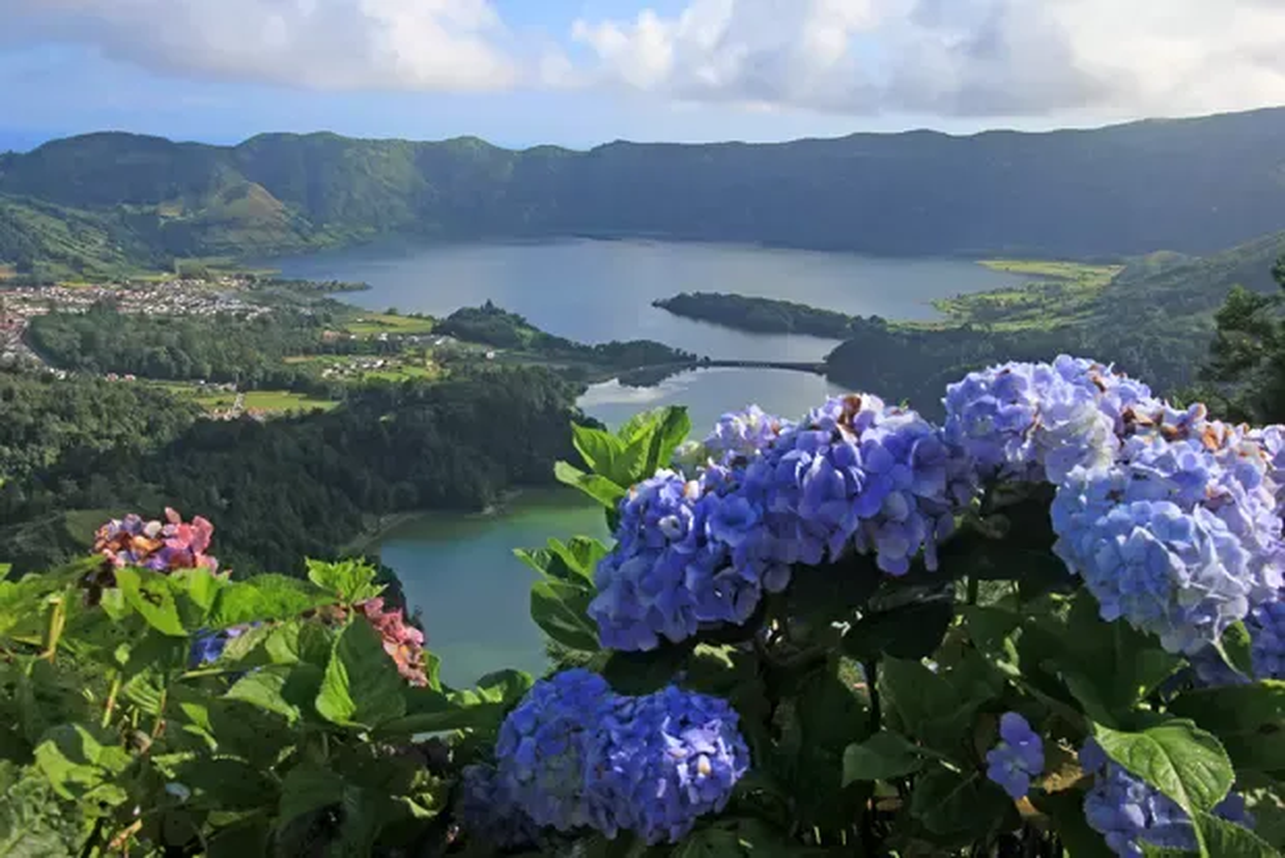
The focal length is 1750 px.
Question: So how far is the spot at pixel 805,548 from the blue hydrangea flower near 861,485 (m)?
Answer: Approximately 0.06 metres

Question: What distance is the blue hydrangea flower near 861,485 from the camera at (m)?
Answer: Approximately 1.20 metres

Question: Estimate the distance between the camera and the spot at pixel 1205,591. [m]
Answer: Approximately 1.20 metres

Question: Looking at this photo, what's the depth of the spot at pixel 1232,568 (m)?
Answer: Approximately 1.20 metres

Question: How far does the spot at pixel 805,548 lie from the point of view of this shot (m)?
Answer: Approximately 1.20 metres

